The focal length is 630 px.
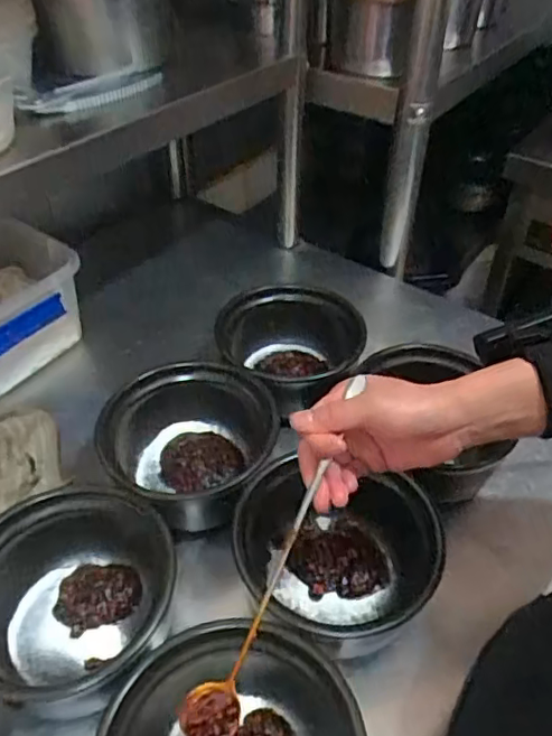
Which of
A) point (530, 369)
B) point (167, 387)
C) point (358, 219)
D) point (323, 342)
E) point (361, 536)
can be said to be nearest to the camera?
point (530, 369)

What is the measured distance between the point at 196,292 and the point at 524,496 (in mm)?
547

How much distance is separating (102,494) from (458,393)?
12.58 inches

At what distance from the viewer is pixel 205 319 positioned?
0.950 metres

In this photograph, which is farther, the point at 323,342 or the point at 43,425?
the point at 323,342

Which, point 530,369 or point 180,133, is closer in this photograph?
point 530,369

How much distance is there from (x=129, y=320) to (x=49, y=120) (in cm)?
30.9

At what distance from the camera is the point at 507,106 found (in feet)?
4.940

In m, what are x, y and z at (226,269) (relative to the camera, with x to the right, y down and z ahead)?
(-0.079, -0.158, 1.009)

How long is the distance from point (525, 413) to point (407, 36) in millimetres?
587

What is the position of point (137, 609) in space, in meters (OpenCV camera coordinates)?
(-0.121, 0.211, 0.570)

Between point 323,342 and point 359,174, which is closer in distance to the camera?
point 323,342

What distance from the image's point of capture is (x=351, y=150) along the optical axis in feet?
3.061

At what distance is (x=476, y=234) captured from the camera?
1422mm

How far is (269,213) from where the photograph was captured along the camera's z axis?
3.507 ft

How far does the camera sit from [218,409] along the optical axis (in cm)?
68.8

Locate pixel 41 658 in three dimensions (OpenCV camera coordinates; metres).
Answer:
(-0.191, 0.236, 0.537)

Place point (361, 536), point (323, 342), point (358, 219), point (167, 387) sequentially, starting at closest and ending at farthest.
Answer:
point (361, 536) → point (167, 387) → point (323, 342) → point (358, 219)

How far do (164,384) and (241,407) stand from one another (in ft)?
0.278

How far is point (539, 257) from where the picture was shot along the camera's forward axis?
1393 mm

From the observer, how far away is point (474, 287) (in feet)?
4.765

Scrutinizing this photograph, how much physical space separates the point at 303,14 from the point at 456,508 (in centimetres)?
68.7

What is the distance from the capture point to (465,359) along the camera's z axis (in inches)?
27.81
